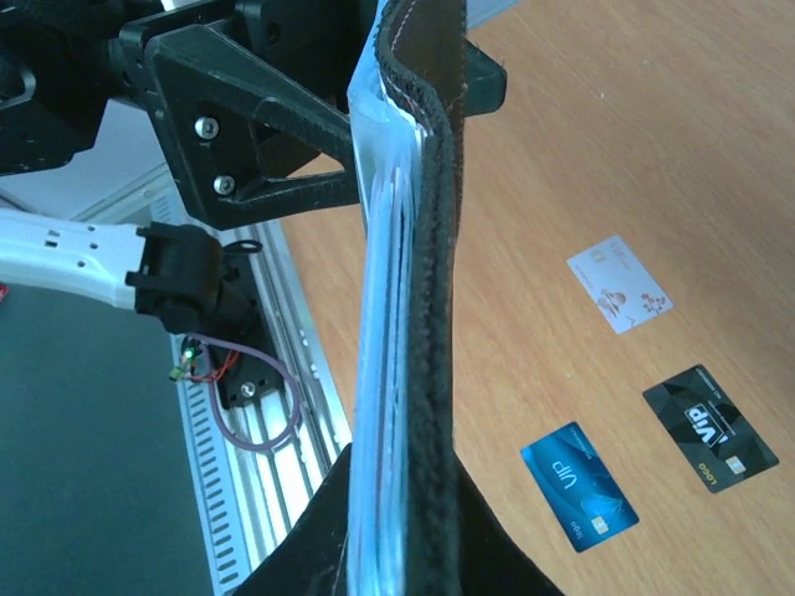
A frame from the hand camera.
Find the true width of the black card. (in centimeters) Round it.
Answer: 5
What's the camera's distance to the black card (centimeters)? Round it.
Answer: 36
